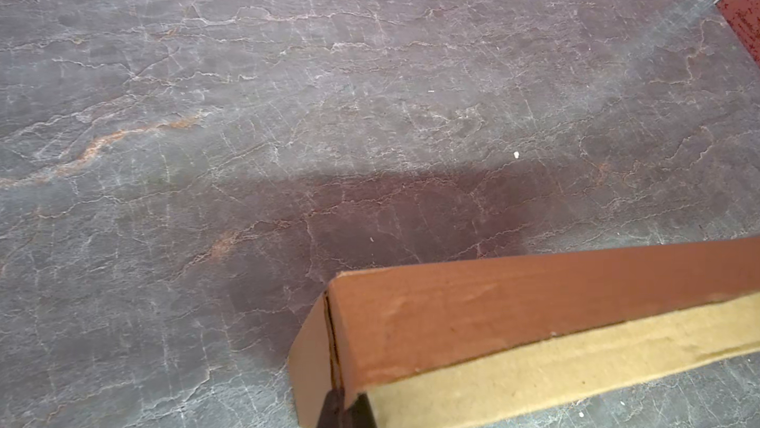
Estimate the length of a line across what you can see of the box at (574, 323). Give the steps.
Real size ~ 4.7 cm
Edges: (568, 253), (581, 398)
Size in pixels = sqrt((581 - 568)**2 + (398 - 253)**2) = 146 px
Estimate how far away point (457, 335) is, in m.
0.100
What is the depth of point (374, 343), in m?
0.095
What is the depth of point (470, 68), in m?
0.373
